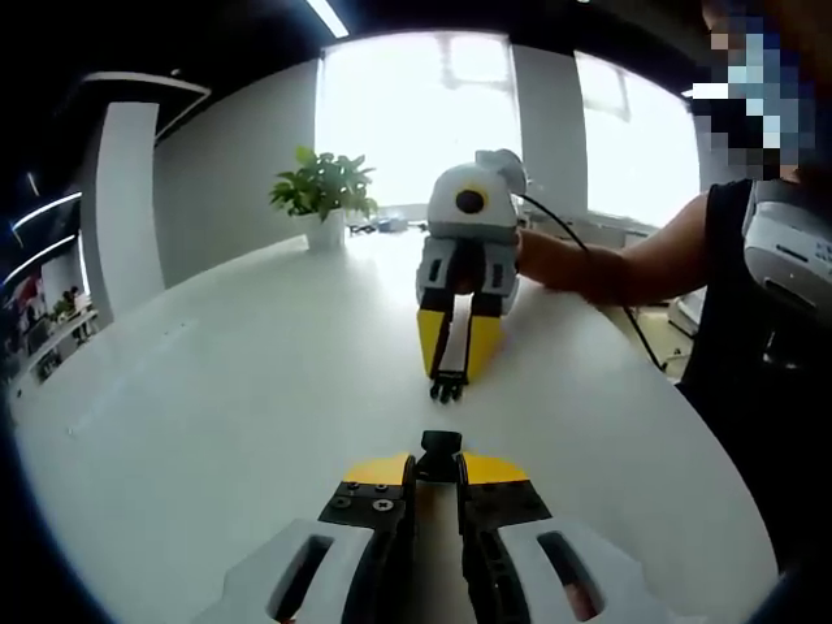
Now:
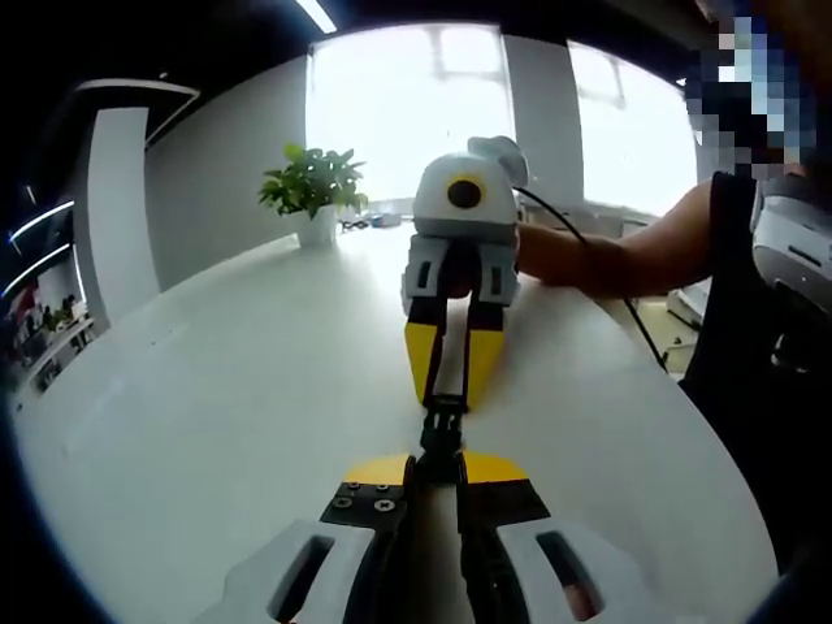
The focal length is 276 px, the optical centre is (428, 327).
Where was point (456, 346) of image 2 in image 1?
[460, 335]
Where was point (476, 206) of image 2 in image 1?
[480, 211]
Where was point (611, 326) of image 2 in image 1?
[610, 329]
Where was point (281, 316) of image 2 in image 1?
[294, 310]
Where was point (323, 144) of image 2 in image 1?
[332, 149]
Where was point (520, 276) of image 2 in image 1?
[521, 278]
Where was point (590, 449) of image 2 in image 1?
[582, 427]
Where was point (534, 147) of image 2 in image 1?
[540, 157]
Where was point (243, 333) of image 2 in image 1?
[258, 324]
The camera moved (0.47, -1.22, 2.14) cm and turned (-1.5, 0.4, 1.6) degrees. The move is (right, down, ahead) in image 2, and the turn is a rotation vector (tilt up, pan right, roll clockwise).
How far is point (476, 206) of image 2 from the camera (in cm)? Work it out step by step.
Match in image 1: (480, 211)
Lens distortion: too large to triangulate
Depth by eye: about 16.4 cm
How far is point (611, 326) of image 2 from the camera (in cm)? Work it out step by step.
Match in image 1: (610, 329)
Lens distortion: too large to triangulate
Depth by eye: about 23.8 cm
